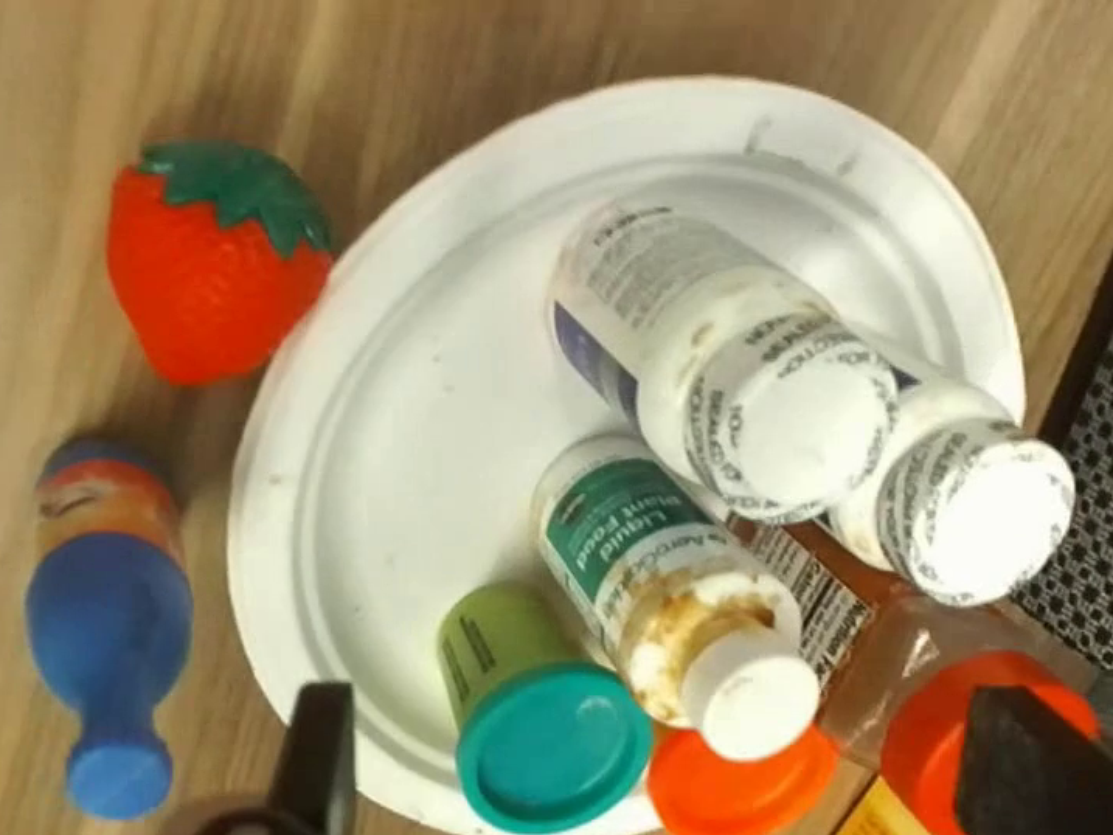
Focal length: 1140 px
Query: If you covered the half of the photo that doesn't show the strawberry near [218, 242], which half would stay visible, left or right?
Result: Left.
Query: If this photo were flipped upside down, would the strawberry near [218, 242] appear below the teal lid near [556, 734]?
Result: Yes.
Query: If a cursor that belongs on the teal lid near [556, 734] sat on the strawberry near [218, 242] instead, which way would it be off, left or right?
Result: Left.
